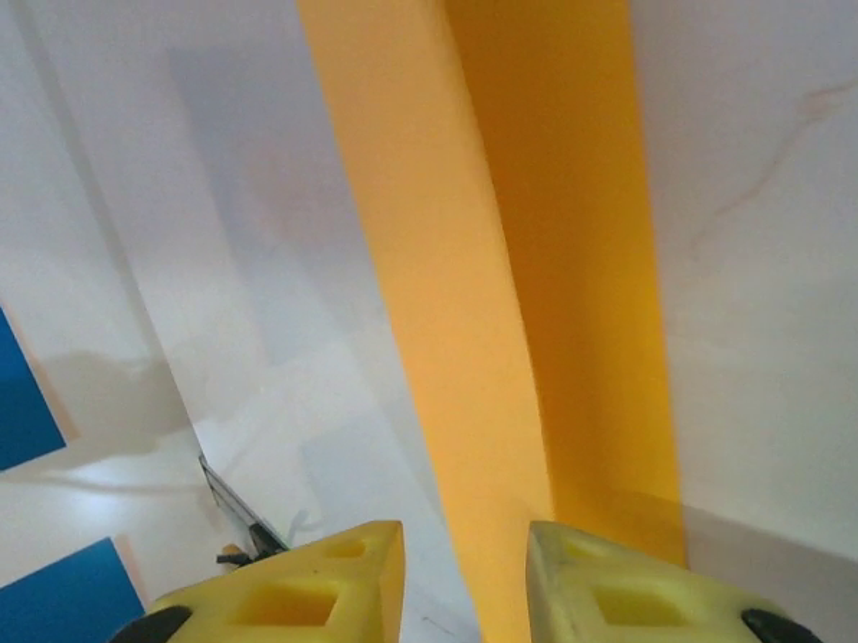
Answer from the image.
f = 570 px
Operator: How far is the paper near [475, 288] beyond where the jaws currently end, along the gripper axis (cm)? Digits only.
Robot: 7.2
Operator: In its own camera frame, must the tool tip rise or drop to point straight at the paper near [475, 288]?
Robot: up
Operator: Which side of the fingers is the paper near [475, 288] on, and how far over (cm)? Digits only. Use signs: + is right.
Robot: 0.3
